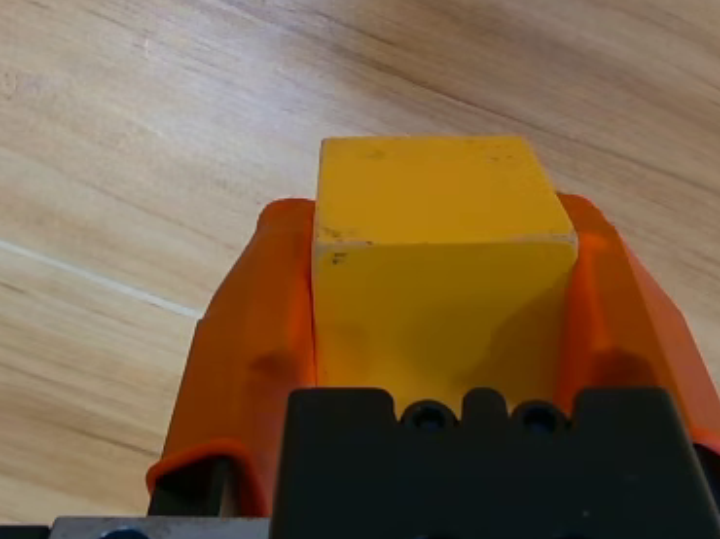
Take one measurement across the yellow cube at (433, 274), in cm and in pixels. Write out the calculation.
Actual span ~ 4.0 cm
Edge pixels: (313, 275), (568, 273)
Apparent span = sqrt((568 - 313)**2 + (275 - 273)**2) = 255 px
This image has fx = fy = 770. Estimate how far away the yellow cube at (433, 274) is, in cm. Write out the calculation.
Depth = focal length * actual span / apparent span = 770 * 4.0 / 255 = 12.1 cm
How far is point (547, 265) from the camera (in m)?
0.119
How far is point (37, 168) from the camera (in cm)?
22.1
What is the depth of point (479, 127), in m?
0.220
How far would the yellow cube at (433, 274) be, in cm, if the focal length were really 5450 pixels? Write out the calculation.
Depth = focal length * actual span / apparent span = 5450 * 4.0 / 255 = 85.5 cm
